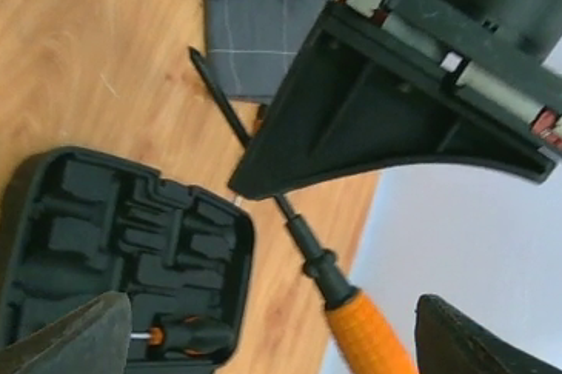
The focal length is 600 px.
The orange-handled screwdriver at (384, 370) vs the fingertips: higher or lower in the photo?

lower

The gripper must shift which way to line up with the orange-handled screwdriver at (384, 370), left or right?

right

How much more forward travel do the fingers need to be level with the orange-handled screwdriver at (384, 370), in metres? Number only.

0.039

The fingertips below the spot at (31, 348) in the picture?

no

